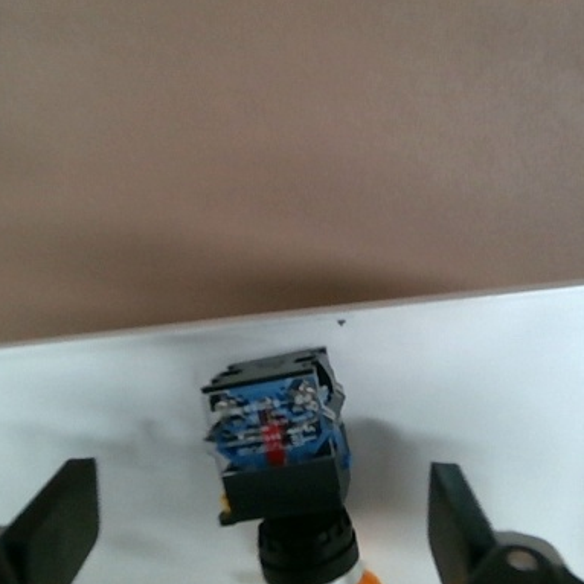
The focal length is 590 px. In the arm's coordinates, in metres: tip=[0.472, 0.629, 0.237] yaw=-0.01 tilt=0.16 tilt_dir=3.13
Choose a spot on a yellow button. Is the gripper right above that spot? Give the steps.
Yellow button: at (281, 458)
Where the gripper would land: (277, 456)
Offset right in the image ≈ 0.001 m
Offset up in the image ≈ -0.002 m
Image right, in the arm's axes = (cos(yaw), sin(yaw)) = (cos(-0.01), sin(-0.01)) = (1.000, -0.010)
Image up, in the arm's axes = (-sin(yaw), cos(yaw)) = (0.010, 1.000)
Move = offset right * image right + offset up * image up = 0.001 * (1.000, -0.010) + (-0.002) * (0.010, 1.000) = (0.001, -0.002) m
Target = tip + move = (0.472, 0.629) + (0.001, -0.002) = (0.473, 0.627) m
Length of the move = sqrt(0.001^2 + (-0.002)^2) = 0.002 m
Lined up (within 0.02 m)? 0.002 < 0.02, so yes
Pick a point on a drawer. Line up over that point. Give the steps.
Drawer: at (502, 302)
Where the gripper would land: (277, 456)
Offset right in the image ≈ 0.068 m
Offset up in the image ≈ 0.043 m
Image right, in the arm's axes = (cos(yaw), sin(yaw)) = (cos(-0.01), sin(-0.01)) = (1.000, -0.010)
Image up, in the arm's axes = (-sin(yaw), cos(yaw)) = (0.010, 1.000)
Move = offset right * image right + offset up * image up = 0.068 * (1.000, -0.010) + 0.043 * (0.010, 1.000) = (0.068, 0.042) m
Target = tip + move = (0.472, 0.629) + (0.068, 0.042) = (0.540, 0.671) m
Length of the move = sqrt(0.068^2 + 0.042^2) = 0.080 m
Lined up already (within 0.02 m)? 0.080 >= 0.02, so no
